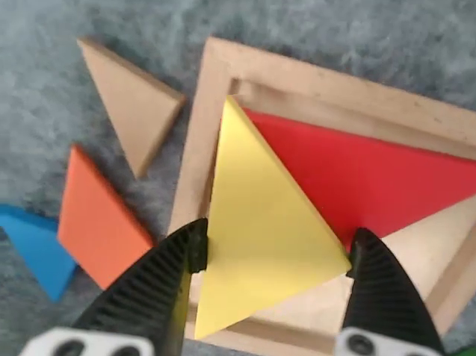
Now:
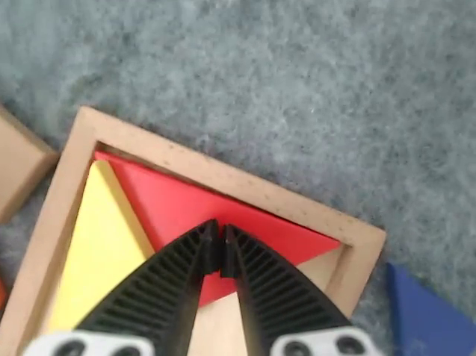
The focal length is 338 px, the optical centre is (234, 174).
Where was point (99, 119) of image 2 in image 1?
[234, 50]
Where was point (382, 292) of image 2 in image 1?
out of view
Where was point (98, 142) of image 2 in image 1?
[232, 81]
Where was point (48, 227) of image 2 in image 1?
[192, 177]
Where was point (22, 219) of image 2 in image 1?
[157, 172]
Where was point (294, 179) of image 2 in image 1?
[460, 90]
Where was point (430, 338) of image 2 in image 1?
out of view
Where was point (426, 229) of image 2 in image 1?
out of view
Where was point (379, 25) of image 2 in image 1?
out of view
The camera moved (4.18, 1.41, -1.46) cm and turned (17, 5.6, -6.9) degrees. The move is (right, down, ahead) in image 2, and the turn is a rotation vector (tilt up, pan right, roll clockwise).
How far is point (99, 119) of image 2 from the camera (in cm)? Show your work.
In image 1: (234, 50)
Lens distortion: small
With the camera's turn undone = (234, 50) rotated by (-17, -5.6, 6.9) degrees = (210, 154)
Disparity in x = 210 - 99 = 111 px
Pixels from centre = 210 - 234 = -24 px
Depth = (focal length · move right - pixels from centre · move ahead) / disparity = (338 · 4.18 - (-24) · (-1.46)) / 111 = (1412.84 - 35.04) / 111 = 1377.8 / 111 = 12.4 cm
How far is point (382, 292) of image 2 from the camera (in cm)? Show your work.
In image 1: out of view, so can't triangulate
Depth ≈ 14.2 cm
